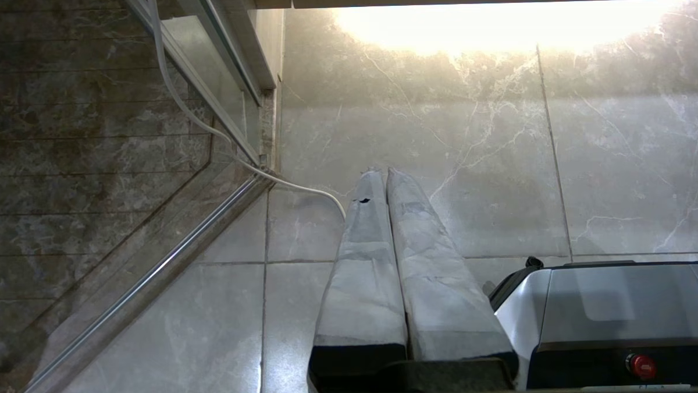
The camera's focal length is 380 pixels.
how far away is the spot at (633, 257) from the camera in this shot Answer: 26.8 inches.
i need the depth for the spot at (183, 250) Answer: 25.5 inches.
Can you tell how far the spot at (693, 322) is from the camera? Answer: 17.2 inches.
From the spot at (183, 250), how far is the spot at (633, 257)? Answer: 31.4 inches.
please estimate depth for the spot at (620, 94) Answer: 29.7 inches.
How far back from the lens is the spot at (597, 112)? Answer: 29.3 inches.
The spot at (597, 112) is how far from the spot at (620, 94)? Answer: 2.6 inches.
